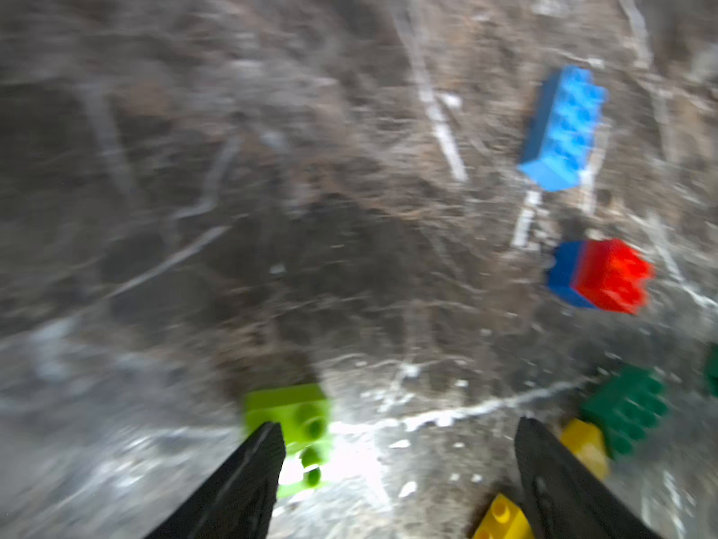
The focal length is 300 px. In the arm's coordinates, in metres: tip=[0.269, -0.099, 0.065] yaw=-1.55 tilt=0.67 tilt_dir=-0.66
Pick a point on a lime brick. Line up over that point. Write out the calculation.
Lime brick: at (289, 411)
Going straight down, the gripper lands at: (345, 380)
Offset right in the image ~ -0.027 m
Offset up in the image ~ 0.000 m
Image right, in the arm's axes = (cos(yaw), sin(yaw)) = (cos(-1.55), sin(-1.55)) = (0.021, -1.000)
Image up, in the arm's axes = (-sin(yaw), cos(yaw)) = (1.000, 0.021)
Move = offset right * image right + offset up * image up = -0.027 * (0.021, -1.000) + 0.000 * (1.000, 0.021) = (-0.001, 0.027) m
Target = tip + move = (0.269, -0.099) + (-0.001, 0.027) = (0.268, -0.072) m
Distance to move = sqrt((-0.001)**2 + 0.027**2) = 0.027 m
Lined up before moving (within 0.02 m)? 0.027 >= 0.02, so no
